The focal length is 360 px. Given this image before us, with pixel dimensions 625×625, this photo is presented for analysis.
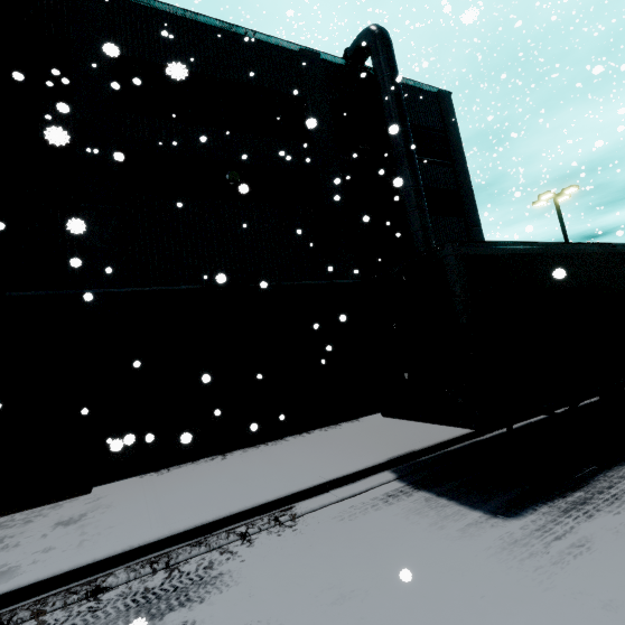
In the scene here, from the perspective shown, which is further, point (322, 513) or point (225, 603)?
point (322, 513)

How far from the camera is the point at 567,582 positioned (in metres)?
3.71

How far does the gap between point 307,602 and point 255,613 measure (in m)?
0.55

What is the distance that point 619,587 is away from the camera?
354 centimetres

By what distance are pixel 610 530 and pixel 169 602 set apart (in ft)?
17.5

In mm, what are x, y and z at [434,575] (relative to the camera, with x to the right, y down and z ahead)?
(1345, 2916, 4103)

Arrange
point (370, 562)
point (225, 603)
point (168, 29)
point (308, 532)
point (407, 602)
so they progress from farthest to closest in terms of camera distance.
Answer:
point (168, 29), point (308, 532), point (370, 562), point (225, 603), point (407, 602)

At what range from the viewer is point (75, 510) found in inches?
288

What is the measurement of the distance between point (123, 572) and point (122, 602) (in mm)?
576

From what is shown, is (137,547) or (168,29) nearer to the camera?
(137,547)

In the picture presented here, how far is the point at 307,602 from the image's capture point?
3.98m

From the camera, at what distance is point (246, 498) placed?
21.2 ft

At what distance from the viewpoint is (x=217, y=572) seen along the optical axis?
4792 mm

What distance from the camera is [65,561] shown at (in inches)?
200

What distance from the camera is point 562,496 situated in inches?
216

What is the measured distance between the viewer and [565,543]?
434cm

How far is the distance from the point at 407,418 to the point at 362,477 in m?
1.59

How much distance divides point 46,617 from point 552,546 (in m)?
6.07

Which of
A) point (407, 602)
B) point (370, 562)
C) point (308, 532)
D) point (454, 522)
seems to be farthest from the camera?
point (308, 532)

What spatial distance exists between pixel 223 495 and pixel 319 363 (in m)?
6.19

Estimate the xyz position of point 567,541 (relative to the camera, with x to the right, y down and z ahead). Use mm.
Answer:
(3018, 2715, 4383)

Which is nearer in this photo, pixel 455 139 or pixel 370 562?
pixel 370 562

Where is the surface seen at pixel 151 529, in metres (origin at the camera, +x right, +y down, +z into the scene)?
(-2.58, 3.46, 5.83)
